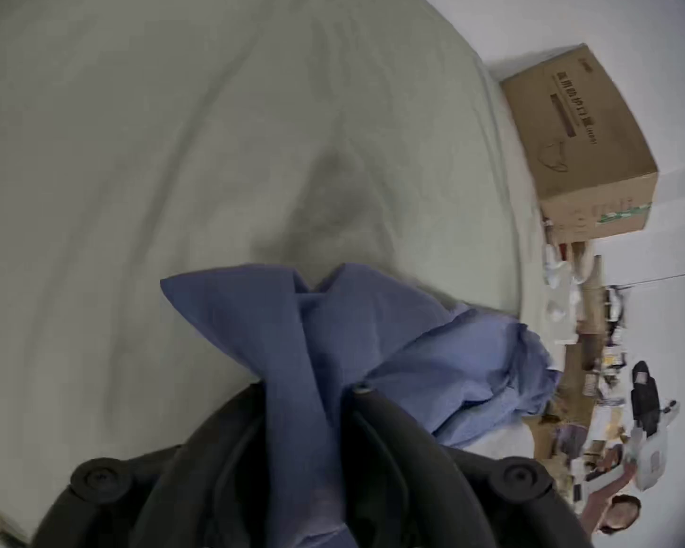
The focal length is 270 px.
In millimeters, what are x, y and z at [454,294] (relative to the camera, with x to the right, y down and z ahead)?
(129, 24, 295)

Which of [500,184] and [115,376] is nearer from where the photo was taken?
[115,376]

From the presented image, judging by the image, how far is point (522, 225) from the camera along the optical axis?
549mm

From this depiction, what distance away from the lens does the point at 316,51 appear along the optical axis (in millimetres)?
223

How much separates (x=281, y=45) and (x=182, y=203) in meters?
0.198

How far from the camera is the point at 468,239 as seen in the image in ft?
1.107

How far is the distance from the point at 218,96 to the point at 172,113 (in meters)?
0.039

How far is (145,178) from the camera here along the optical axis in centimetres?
12.3

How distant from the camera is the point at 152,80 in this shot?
0.405 ft

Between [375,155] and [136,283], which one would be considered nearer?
[136,283]

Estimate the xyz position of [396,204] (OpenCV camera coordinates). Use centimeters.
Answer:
(5.3, -6.7, 25.3)

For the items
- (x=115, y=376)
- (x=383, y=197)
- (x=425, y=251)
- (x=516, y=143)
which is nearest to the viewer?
(x=115, y=376)

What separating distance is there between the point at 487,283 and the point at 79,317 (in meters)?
0.438

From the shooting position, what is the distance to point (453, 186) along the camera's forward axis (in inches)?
13.24

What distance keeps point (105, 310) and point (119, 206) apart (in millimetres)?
60

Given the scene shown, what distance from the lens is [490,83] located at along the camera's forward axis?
0.797 metres

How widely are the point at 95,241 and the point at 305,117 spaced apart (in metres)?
0.184

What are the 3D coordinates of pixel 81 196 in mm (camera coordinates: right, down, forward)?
(-146, -43, 98)

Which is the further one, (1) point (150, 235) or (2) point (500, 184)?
(2) point (500, 184)

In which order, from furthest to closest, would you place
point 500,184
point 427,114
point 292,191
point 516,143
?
point 516,143 > point 500,184 > point 427,114 > point 292,191

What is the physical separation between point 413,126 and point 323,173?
0.595 ft

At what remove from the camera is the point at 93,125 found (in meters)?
0.100

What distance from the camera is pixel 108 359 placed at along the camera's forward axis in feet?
0.337
